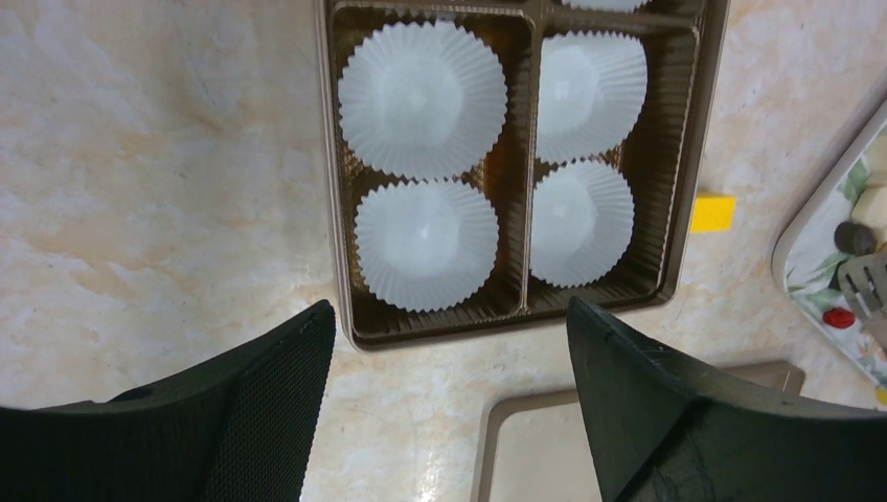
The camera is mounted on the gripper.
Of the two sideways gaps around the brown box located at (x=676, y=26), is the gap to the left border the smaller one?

no

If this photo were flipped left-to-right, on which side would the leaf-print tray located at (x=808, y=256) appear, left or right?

left

